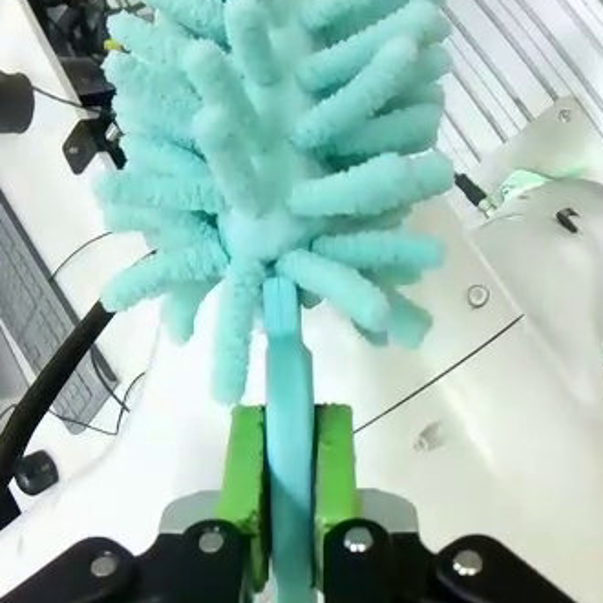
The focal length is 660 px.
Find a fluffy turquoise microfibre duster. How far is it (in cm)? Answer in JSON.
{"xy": [276, 105], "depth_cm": 11.3}
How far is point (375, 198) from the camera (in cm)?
11.0
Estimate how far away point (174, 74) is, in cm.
11.9
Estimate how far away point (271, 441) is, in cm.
12.4
